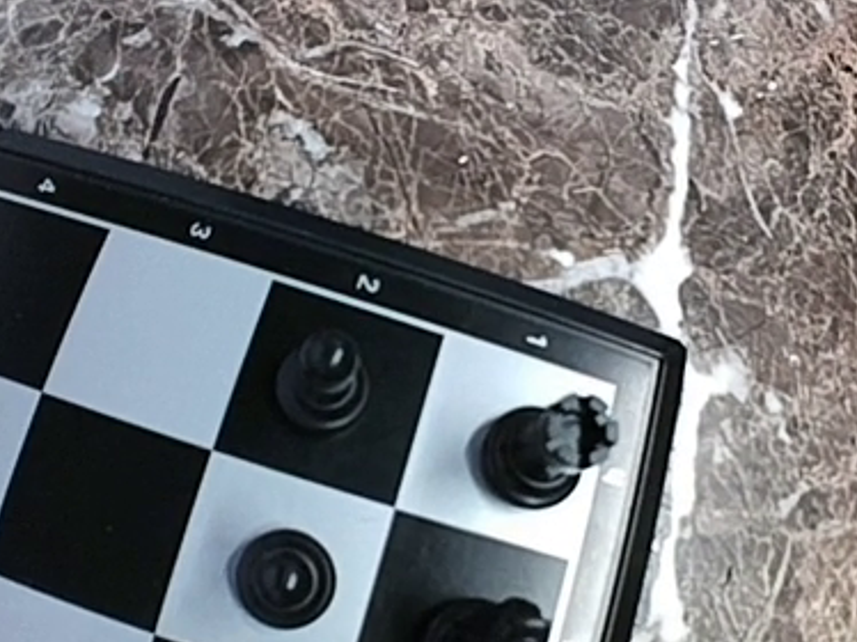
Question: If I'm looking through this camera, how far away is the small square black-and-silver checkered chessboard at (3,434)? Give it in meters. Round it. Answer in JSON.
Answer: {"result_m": 0.12}

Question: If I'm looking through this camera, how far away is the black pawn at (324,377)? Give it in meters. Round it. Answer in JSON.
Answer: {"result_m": 0.12}

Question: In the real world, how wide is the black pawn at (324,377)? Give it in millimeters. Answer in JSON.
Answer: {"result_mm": 16}

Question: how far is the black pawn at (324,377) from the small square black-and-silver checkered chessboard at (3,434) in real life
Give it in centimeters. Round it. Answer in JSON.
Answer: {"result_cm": 6}

